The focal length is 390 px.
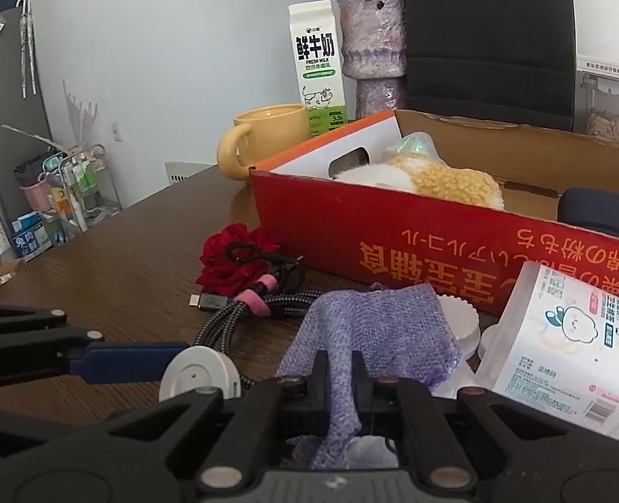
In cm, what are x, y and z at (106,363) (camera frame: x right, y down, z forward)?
(-8.5, 4.5, 14.2)

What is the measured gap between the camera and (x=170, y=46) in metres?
1.013

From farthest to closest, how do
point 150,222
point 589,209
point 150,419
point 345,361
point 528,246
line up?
point 150,222 → point 589,209 → point 528,246 → point 345,361 → point 150,419

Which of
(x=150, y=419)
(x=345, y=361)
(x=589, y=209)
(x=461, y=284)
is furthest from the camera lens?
(x=589, y=209)

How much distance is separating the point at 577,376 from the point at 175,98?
4.077ft

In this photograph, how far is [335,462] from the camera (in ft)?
0.317

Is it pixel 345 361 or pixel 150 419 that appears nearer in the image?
pixel 150 419

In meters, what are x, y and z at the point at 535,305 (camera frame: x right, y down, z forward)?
(0.087, 0.020, 0.132)

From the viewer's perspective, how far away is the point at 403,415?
0.078m

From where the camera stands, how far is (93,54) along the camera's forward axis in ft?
4.404

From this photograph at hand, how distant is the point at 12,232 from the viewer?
1954mm

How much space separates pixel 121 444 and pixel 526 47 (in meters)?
0.560

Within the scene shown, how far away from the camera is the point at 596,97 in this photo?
14.56 inches

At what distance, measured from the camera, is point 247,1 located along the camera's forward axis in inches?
30.51

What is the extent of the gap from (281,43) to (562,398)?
0.855m

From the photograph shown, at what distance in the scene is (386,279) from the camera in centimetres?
23.4

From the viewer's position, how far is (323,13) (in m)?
0.539

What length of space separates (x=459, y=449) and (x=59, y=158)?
6.907ft

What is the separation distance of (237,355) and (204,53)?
0.978 metres

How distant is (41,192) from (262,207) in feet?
7.451

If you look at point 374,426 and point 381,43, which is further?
point 381,43

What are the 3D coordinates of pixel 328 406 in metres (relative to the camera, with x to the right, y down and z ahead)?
(0.005, 0.040, 0.094)
